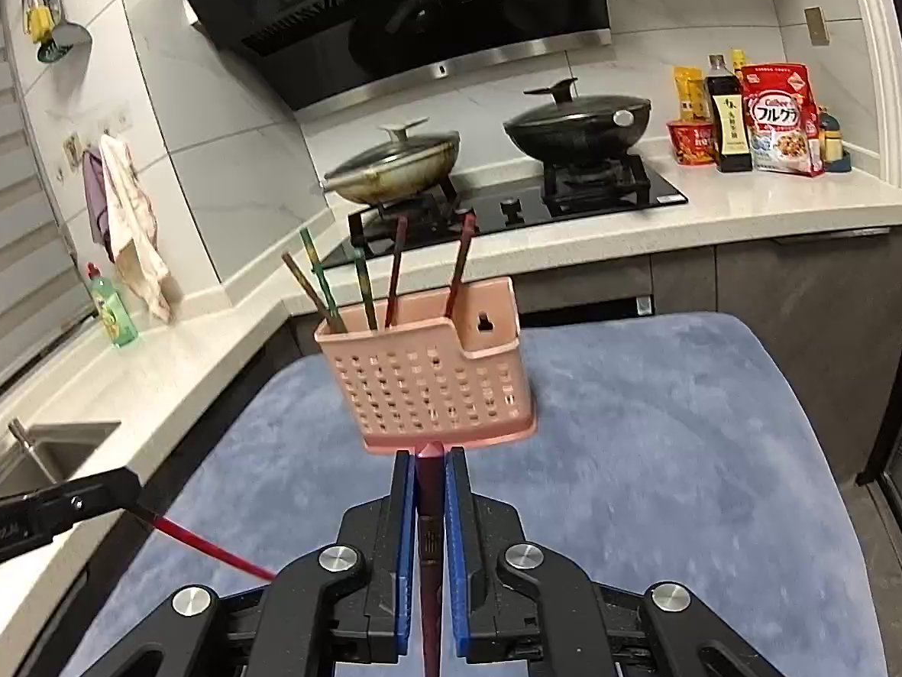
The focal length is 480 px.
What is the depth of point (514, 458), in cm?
43.4
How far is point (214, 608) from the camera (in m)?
0.064
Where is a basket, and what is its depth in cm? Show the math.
Position in the image: (434, 378)
Opposite edges: (340, 388), (519, 356)
Size in the image = sqrt((519 - 340)**2 + (388 - 356)**2) = 182 px
True size ~ 17.7 cm
Distance from the camera = focal length * true size / size in the image = 480 * 17.7 / 182 = 46.7 cm
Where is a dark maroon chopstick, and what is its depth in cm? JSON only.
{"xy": [399, 237], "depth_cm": 42.9}
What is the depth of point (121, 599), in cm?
37.3
